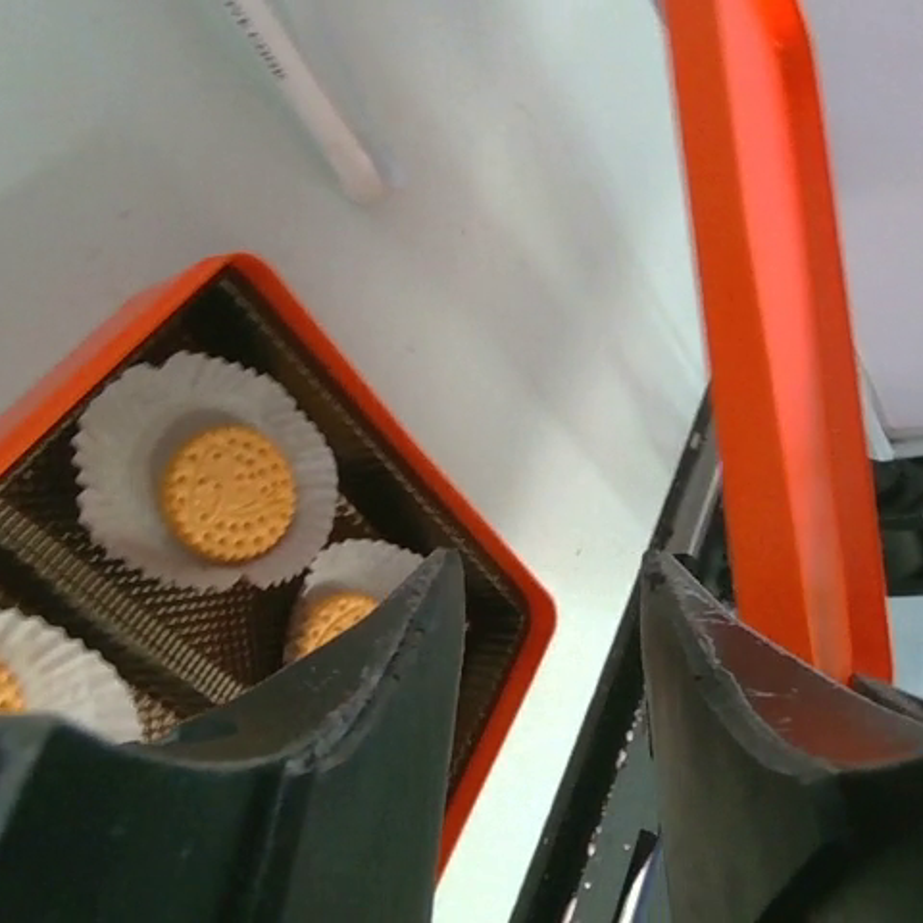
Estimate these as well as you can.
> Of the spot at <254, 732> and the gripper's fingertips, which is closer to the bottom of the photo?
The spot at <254, 732>.
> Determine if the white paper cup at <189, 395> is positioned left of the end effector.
Yes.
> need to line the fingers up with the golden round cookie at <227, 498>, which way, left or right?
Left.
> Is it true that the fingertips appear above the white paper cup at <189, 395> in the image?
No.
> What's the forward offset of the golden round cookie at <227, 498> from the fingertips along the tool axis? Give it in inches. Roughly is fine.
4 inches.
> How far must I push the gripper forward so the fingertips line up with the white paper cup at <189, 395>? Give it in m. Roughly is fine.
0.12 meters.
